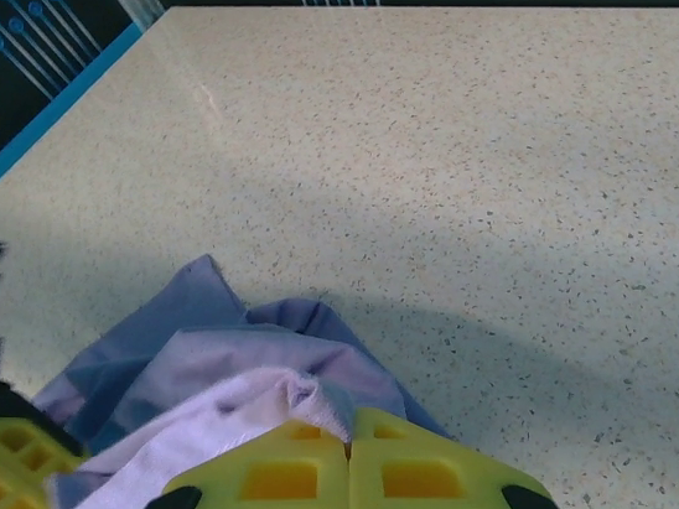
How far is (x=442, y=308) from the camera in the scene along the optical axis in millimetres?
325

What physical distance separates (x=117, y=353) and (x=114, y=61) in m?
0.551

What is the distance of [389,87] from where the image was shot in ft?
1.550

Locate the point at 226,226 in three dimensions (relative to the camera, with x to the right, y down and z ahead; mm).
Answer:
(-102, -26, 436)

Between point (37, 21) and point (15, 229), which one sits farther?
point (37, 21)

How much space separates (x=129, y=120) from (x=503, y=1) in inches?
17.64

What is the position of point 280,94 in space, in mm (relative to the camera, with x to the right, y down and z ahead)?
(-64, -173, 524)

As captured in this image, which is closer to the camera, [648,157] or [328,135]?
[648,157]

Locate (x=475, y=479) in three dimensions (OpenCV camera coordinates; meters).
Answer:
(0.018, 0.030, 0.065)

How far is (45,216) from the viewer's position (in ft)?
1.760

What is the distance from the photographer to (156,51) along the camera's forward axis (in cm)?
68.0

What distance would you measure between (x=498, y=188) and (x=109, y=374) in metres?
0.319

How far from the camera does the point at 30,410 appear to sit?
0.191 meters

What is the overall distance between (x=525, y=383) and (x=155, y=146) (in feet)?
1.489

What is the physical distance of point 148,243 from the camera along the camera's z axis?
45.6 cm

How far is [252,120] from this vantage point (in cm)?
51.3

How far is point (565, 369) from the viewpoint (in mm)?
279

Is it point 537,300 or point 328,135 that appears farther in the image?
point 328,135

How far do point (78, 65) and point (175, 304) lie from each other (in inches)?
21.20

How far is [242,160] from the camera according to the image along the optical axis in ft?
1.578

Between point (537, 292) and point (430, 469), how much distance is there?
0.869ft

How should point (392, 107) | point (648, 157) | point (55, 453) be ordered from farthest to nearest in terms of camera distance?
point (392, 107), point (648, 157), point (55, 453)

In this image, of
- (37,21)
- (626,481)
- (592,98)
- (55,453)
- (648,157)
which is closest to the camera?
(55,453)
